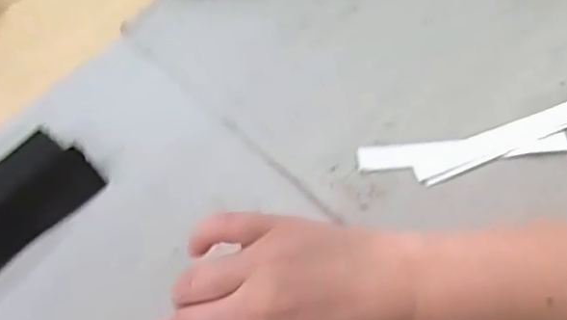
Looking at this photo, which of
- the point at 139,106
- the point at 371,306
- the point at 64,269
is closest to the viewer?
the point at 371,306

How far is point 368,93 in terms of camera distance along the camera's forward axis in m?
0.431

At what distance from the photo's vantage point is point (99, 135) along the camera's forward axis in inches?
16.99

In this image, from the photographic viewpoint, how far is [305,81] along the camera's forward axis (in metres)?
0.438

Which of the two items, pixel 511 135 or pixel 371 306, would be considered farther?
pixel 511 135

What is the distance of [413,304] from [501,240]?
5.4 centimetres

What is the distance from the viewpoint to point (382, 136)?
0.416m

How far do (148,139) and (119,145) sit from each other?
0.019m

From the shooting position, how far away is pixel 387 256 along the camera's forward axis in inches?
12.25

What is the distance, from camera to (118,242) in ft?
1.308

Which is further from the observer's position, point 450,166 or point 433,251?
point 450,166

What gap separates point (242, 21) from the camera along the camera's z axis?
0.462 meters

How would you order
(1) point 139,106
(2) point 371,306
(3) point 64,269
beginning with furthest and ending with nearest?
(1) point 139,106
(3) point 64,269
(2) point 371,306

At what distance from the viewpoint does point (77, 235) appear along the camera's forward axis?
0.403 m

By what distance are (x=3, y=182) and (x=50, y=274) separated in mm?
72

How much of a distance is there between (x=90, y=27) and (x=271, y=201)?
0.666 feet

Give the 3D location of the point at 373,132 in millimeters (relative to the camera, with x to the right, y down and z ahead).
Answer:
(63, -19, 417)

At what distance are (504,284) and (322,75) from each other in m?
0.205

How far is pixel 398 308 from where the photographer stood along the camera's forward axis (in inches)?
12.02

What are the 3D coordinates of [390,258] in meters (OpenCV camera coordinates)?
(0.055, 0.050, 0.311)

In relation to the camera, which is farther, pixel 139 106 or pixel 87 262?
pixel 139 106

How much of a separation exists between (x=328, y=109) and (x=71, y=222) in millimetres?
183

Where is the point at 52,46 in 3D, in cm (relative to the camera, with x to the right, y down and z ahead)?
(-17.1, -8.6, 46.6)
